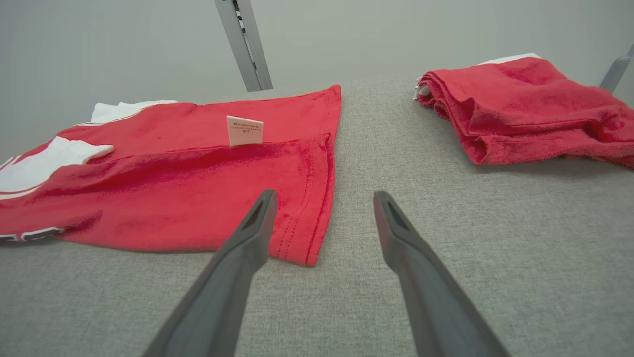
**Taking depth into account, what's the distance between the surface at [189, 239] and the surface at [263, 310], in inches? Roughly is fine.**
3 inches

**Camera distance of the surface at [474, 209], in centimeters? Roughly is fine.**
17 centimeters

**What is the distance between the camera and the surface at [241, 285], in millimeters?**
71 millimeters

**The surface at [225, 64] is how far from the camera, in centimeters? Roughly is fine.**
64 centimeters

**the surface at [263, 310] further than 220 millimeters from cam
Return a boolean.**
false

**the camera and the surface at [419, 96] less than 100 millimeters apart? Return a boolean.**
false

